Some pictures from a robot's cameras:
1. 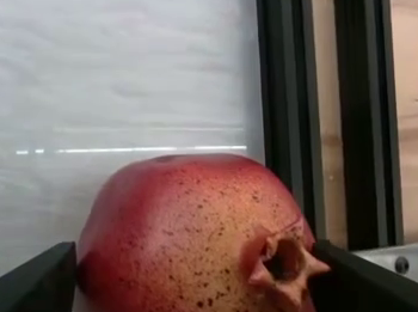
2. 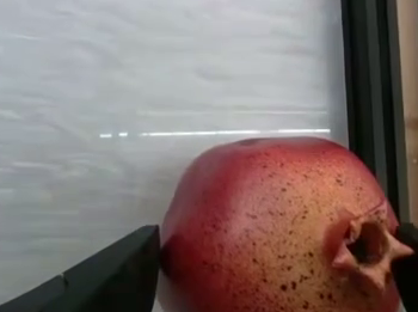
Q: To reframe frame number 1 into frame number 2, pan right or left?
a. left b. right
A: a. left
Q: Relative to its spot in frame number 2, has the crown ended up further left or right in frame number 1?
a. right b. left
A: b. left
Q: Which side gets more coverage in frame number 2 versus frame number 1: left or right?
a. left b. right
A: a. left
